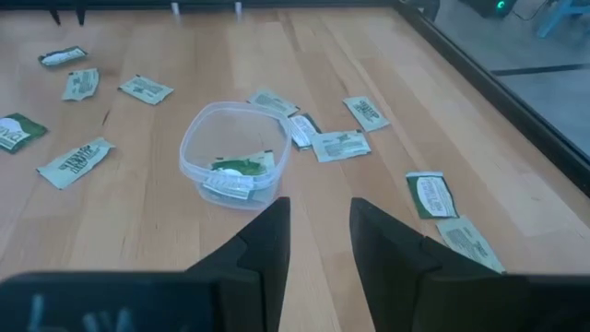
Measured only along the gripper's pointing direction, how far away from the fingertips is the paper at x=371, y=120 in centimetres?
=> 25.3 cm
Q: how far are the fingertips from the green-and-white sachet at x=429, y=189 in centimetres?
=> 21.6 cm
Project the fingertip-to-packet at x=21, y=130 vector onto the approach axis: how long is it in centimetres?
=> 19.8 cm
The packet at x=21, y=130 right of the gripper?
=> No
Should the hand be moved left or right to match up with the paper at x=371, y=120?
=> Right
